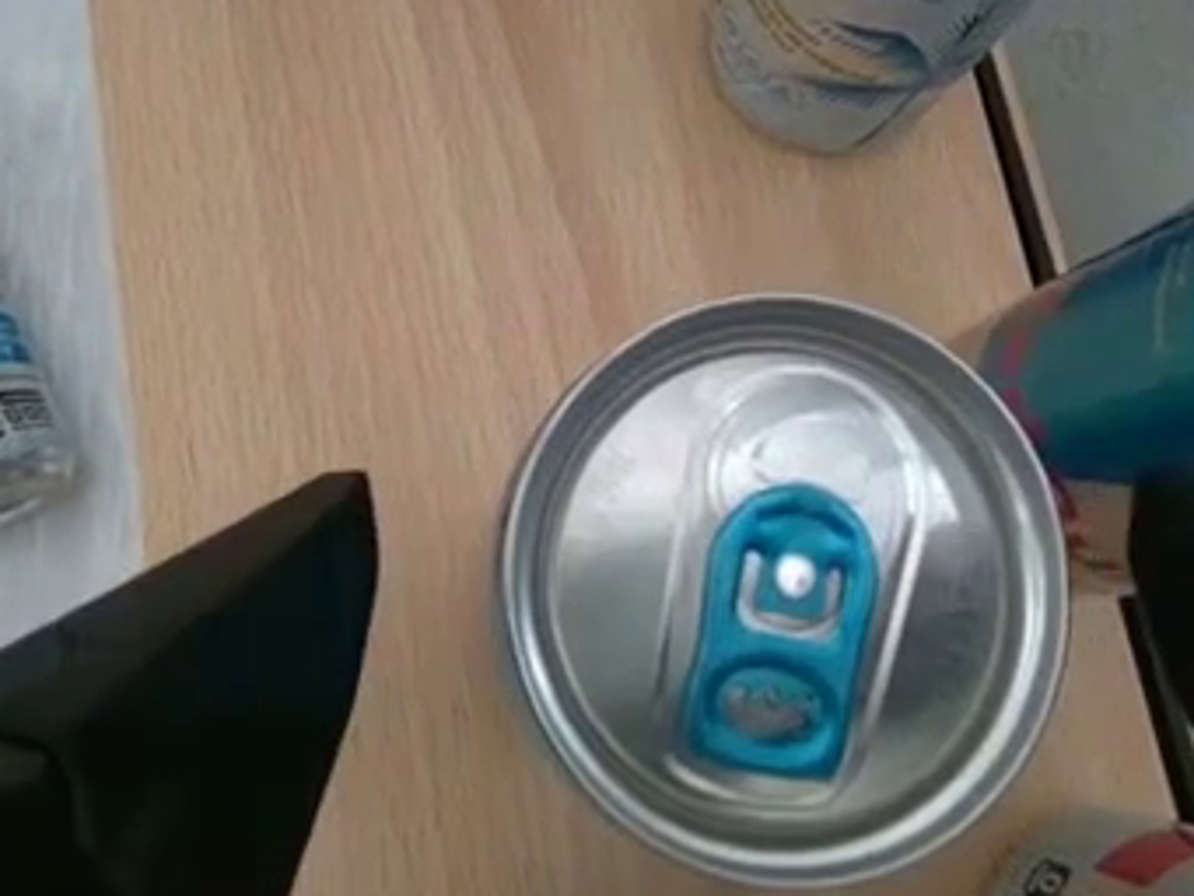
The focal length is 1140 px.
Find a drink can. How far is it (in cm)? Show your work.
Pixel: (782, 603)
Opposite edges: (611, 358), (964, 829)
Span in the image = √((964 - 611)² + (829 - 358)²) = 589 px
Physical span ≈ 5.5 cm
Depth = focal length · physical span / span in the image = 1140 · 5.5 / 589 = 10.6 cm
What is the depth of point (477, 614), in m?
0.228
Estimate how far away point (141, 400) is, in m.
0.221
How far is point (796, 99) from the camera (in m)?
0.235
